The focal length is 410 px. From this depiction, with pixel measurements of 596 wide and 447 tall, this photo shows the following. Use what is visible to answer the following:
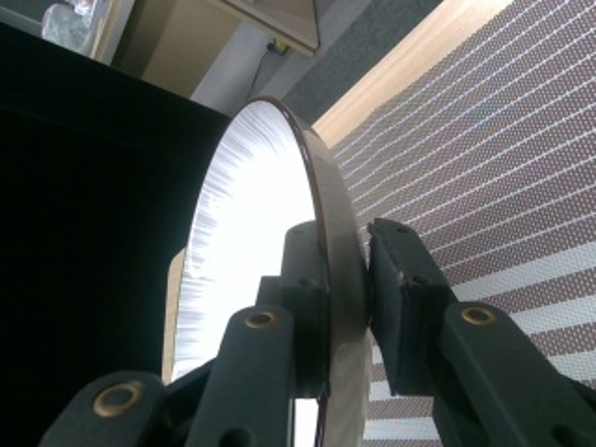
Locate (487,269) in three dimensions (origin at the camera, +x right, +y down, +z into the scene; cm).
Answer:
(10.4, 2.5, 21.8)

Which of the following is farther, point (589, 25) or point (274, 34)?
point (274, 34)

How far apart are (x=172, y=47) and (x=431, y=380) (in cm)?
170.7

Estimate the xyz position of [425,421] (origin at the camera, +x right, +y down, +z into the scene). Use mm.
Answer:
(74, 114, 230)

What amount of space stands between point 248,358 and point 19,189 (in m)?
1.46

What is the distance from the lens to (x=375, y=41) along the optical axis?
1323 mm

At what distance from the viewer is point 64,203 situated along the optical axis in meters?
1.31

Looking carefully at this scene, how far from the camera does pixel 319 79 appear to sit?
5.085 feet

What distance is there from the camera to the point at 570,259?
0.605 feet

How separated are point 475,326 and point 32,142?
61.01 inches

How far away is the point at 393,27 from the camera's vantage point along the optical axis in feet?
4.12

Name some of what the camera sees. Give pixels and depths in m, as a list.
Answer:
- mat (568,168): 0.193 m

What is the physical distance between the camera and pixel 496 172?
0.22m

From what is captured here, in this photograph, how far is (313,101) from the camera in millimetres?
1552

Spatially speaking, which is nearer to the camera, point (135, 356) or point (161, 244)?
point (135, 356)

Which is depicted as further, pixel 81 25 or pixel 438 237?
pixel 81 25

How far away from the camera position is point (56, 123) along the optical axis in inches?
51.62

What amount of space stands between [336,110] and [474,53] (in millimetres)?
136
